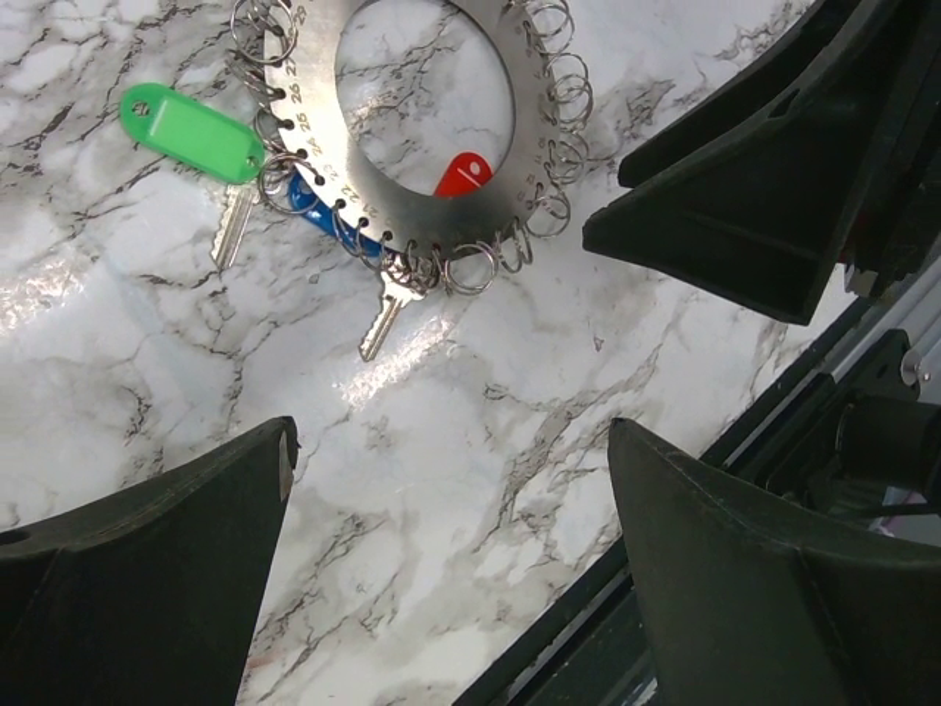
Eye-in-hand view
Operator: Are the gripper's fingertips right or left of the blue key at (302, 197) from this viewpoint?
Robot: right
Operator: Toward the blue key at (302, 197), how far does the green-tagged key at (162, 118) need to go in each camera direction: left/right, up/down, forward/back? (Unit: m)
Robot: right 0.042 metres, then down 0.021 metres, then forward 0.027 metres
